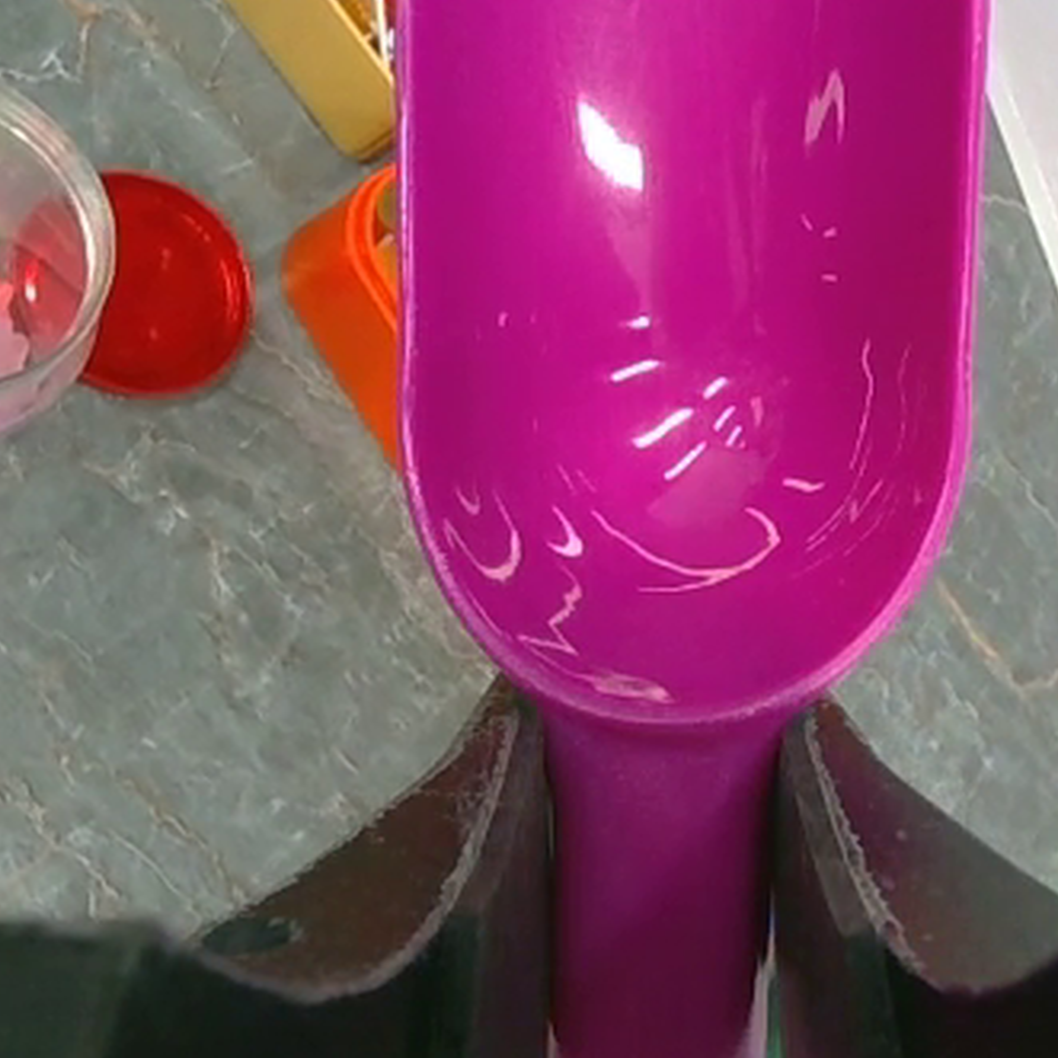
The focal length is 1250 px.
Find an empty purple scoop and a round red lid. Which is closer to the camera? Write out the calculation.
Empty purple scoop: pixel (692, 228), depth ≈ 13.6 cm
Round red lid: pixel (164, 282), depth ≈ 36.7 cm
Compare the depths: 13.6 < 36.7
Closer to the camera: empty purple scoop
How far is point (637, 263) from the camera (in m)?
0.136
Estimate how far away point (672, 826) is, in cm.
12.3
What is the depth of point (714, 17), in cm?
13.0
